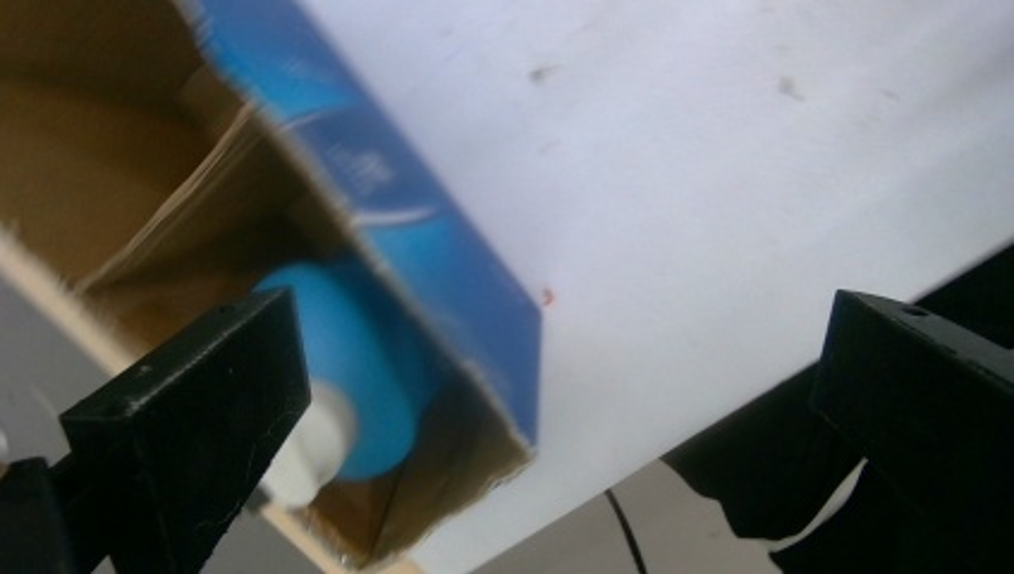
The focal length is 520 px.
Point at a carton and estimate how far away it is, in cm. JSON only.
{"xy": [209, 161], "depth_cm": 16.5}
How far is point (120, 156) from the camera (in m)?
0.24
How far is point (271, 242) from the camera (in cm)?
29.4
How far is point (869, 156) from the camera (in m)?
0.31
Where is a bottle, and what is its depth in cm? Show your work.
Pixel: (374, 367)
Endpoints: (348, 259), (354, 479)
Size in the image = sqrt((354 - 348)^2 + (479 - 259)^2) = 220 px
Actual size: about 8.2 cm
Distance from the camera = focal length * actual size / size in the image = 520 * 8.2 / 220 = 19.4 cm
